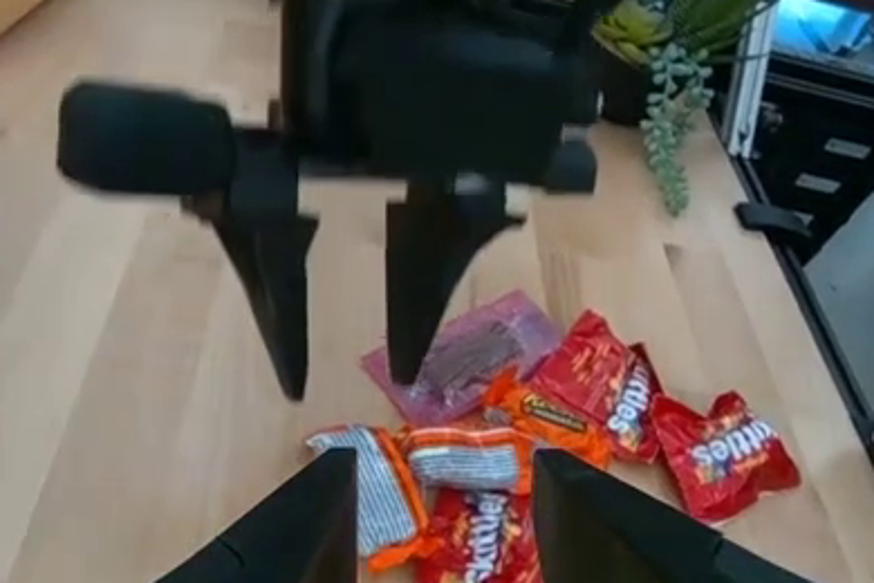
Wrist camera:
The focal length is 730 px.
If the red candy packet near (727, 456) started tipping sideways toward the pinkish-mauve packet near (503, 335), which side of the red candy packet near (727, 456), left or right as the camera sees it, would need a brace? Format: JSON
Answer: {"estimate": "left"}
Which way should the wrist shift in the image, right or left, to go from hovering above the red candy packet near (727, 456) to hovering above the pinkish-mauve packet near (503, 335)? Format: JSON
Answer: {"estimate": "left"}
